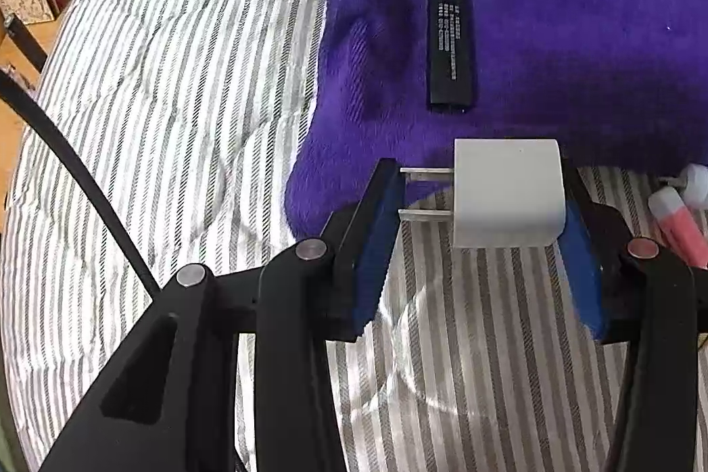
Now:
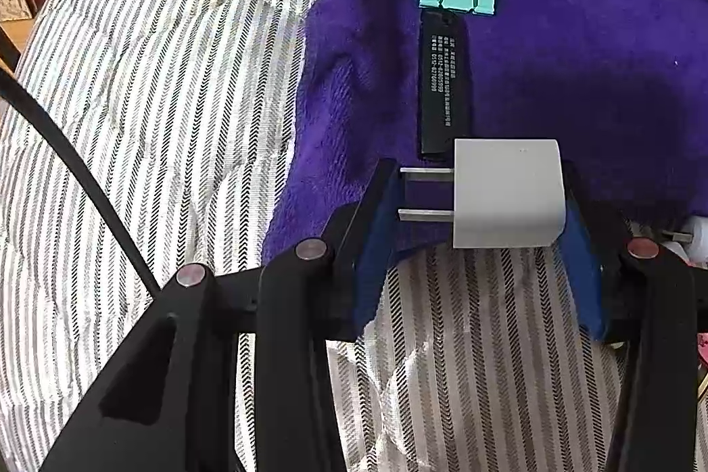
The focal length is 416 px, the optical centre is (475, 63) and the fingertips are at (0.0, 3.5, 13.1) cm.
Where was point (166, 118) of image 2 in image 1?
[197, 85]
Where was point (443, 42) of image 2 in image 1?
[448, 9]
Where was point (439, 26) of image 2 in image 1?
out of view
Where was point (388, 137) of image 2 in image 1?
[399, 90]
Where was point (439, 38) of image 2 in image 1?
[445, 6]
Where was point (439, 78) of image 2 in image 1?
[446, 39]
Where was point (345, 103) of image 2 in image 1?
[361, 56]
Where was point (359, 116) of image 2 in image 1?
[373, 71]
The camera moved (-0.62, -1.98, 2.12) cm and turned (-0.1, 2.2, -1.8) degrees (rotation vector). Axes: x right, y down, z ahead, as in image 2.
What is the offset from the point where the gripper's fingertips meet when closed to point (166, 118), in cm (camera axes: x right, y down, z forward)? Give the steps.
Same point in image 1: (197, 85)
Lens distortion: too large to triangulate
Depth ≈ 16.1 cm
Right of the camera ≈ -15.1 cm
Down from the camera ≈ 2.7 cm
Offset = (right, down, depth) - fingertips = (-15.1, 2.7, 16.1) - (0.0, 3.5, 13.1) = (-15.1, -0.8, 3.0) cm
Between the fingers? no
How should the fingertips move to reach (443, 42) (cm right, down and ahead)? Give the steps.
Same point in image 1: (448, 9)
Lens distortion: small
With the camera's turn undone = (448, 9) rotated by (0.1, -2.2, 1.8) degrees = (434, 7)
Shift in y = 7 - 42 = -35 px
Pixels from centre = 7 - 63 = -56 px
Depth = (focal length × move down - pixels from centre × move ahead) / shift = (416 × (-1.98) - (-56) × 2.12) / (-35) = (-823.68 - (-118.72)) / (-35) = -704.96 / (-35) = 20.1 cm
Right of the camera = (x - centre x) × depth / focal length = (443 - 475) × 20.1 / 416 = -1.5 cm
Down from the camera = (y - centre y) × depth / focal length = (42 - 63) × 20.1 / 416 = -1.0 cm
Offset = (right, down, depth) - fingertips = (-1.5, -1.0, 20.1) - (0.0, 3.5, 13.1) = (-1.5, -4.5, 7.0) cm
Between the fingers? no
